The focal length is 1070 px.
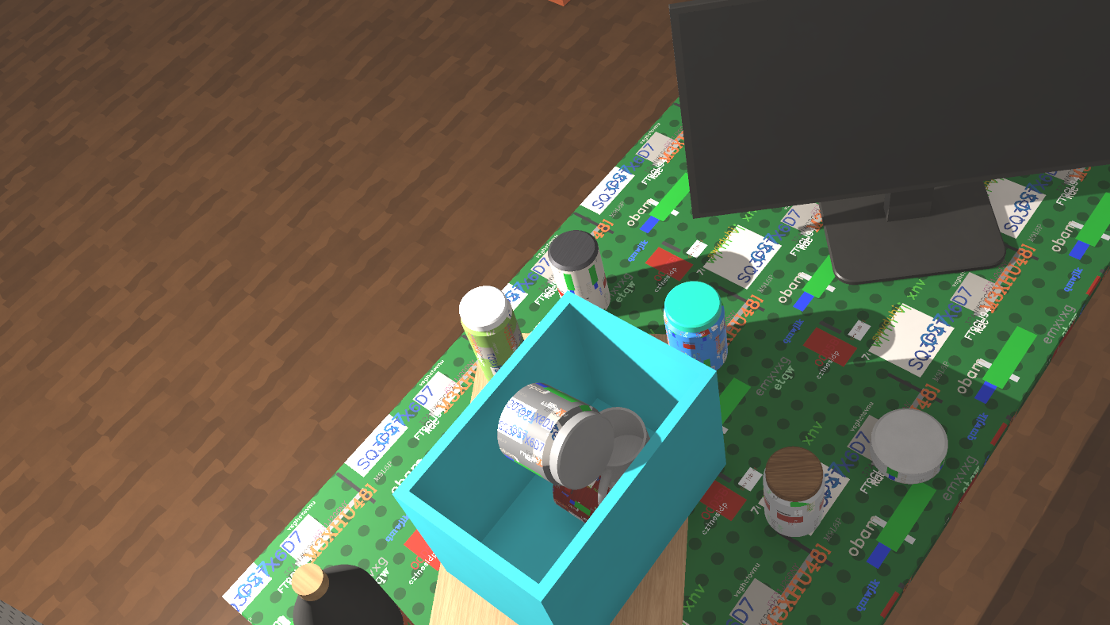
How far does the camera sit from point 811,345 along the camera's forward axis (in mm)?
1374

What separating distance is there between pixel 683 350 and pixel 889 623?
41.30 inches

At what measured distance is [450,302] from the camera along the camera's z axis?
2698 mm

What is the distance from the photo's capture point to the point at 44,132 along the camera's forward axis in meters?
3.356

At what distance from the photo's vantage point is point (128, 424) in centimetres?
266.2

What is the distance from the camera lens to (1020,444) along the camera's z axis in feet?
7.311

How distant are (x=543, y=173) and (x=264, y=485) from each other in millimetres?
1082

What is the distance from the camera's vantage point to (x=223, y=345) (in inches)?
108.28

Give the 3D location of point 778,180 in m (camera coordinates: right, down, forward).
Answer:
(0.283, -0.167, 1.359)

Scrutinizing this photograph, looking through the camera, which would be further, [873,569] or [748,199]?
[748,199]

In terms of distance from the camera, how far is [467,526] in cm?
125.0

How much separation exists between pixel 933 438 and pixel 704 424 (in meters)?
0.282

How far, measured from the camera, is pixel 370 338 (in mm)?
2680

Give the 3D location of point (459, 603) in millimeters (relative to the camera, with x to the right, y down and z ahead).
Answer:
(-112, 342, 1262)

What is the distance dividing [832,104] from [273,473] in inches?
67.30

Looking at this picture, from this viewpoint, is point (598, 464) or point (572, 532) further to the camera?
point (572, 532)
